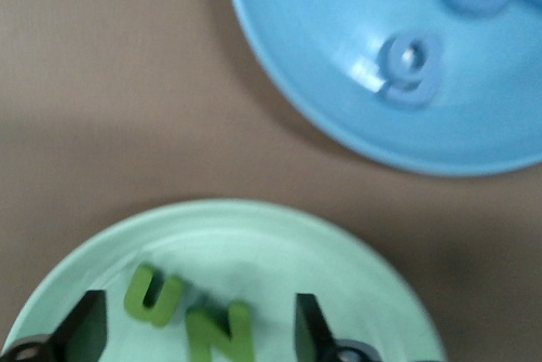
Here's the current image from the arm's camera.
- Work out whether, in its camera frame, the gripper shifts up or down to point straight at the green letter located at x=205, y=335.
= down
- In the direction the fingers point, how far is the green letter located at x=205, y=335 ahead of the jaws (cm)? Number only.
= 1.4
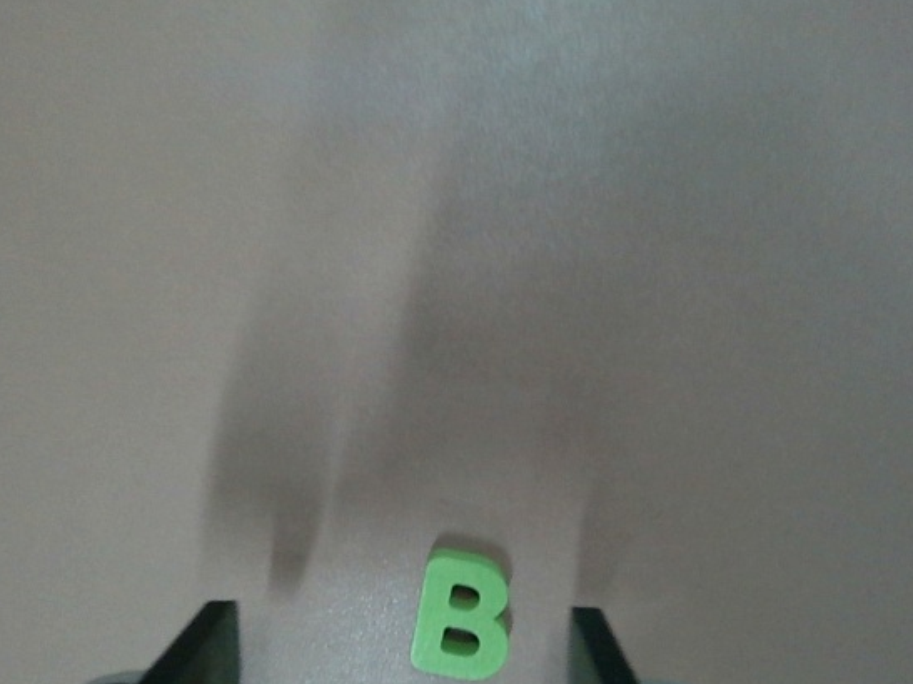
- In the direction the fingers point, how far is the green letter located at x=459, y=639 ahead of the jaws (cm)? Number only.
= 1.0
